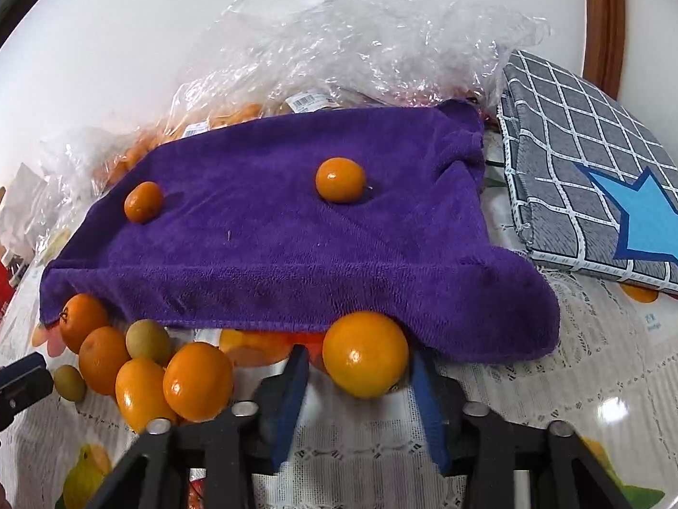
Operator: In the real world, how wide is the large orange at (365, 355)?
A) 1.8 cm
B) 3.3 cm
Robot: B)
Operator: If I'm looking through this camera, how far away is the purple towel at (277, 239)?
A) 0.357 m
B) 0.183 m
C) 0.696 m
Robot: B)
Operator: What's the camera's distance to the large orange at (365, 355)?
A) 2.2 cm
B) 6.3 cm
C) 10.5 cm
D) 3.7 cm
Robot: C)
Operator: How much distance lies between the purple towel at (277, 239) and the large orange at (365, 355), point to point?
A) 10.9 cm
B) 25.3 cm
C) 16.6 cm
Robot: A)
